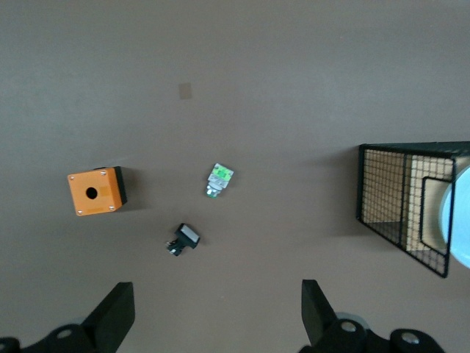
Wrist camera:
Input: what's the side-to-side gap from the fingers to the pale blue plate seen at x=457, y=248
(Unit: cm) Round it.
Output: right 34
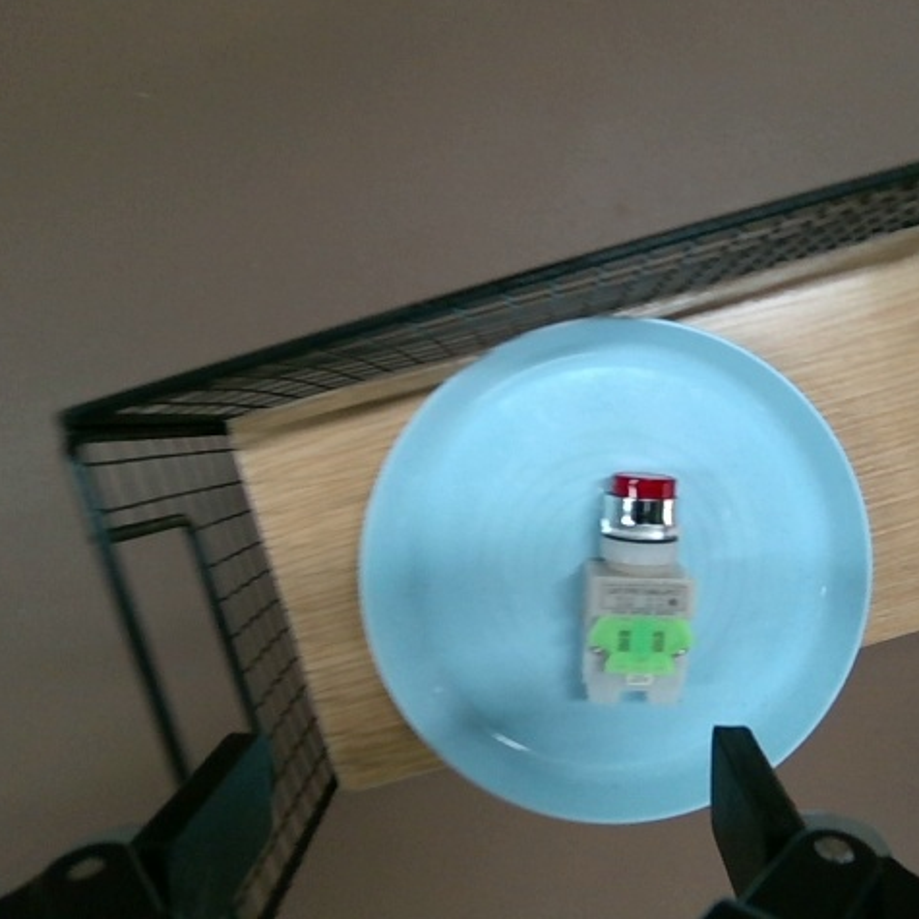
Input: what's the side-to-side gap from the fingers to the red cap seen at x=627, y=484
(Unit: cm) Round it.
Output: right 4
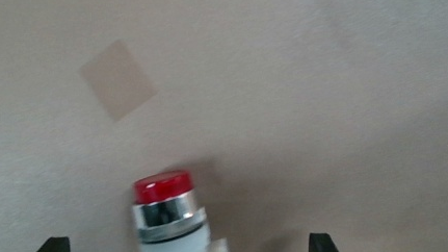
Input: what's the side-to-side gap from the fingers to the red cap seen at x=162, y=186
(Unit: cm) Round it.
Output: left 1
